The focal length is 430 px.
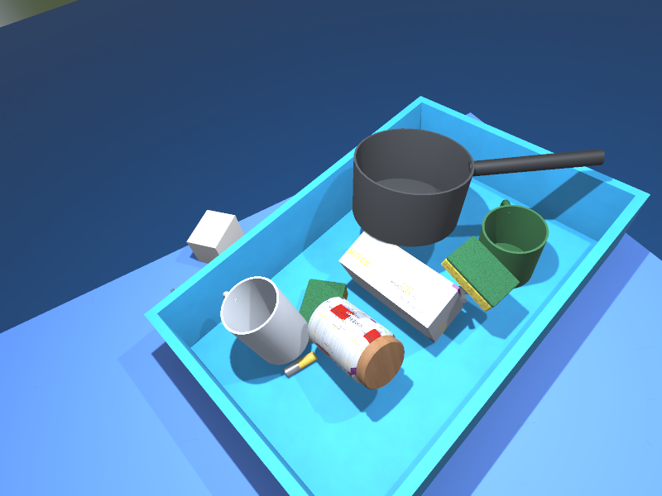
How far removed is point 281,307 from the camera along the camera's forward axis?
0.558 metres

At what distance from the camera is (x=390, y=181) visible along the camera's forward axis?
0.732 meters

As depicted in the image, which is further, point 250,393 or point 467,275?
point 250,393

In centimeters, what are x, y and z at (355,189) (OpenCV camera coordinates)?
(3.5, -8.5, 63.1)

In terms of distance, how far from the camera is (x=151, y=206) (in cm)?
221.7

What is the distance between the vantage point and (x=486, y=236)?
2.048 ft

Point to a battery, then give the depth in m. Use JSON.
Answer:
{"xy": [300, 364], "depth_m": 0.636}

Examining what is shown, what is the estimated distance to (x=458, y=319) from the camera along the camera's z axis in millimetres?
658

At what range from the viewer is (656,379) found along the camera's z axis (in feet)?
1.880

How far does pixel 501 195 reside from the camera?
2.586ft

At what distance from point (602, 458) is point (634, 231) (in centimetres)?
153.3

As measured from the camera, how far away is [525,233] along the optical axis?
0.678m

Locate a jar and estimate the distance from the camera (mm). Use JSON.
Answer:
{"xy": [356, 342], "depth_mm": 525}

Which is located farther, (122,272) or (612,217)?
(122,272)

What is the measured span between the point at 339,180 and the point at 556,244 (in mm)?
372

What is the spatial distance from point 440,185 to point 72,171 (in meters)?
2.443

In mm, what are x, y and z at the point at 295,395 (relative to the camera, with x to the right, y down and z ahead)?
(-52, 212, 624)

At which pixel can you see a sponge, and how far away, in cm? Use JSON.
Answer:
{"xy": [480, 274], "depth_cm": 57.6}

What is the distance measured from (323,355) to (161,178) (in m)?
1.977

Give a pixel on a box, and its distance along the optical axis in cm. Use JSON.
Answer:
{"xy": [404, 284], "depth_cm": 60.0}
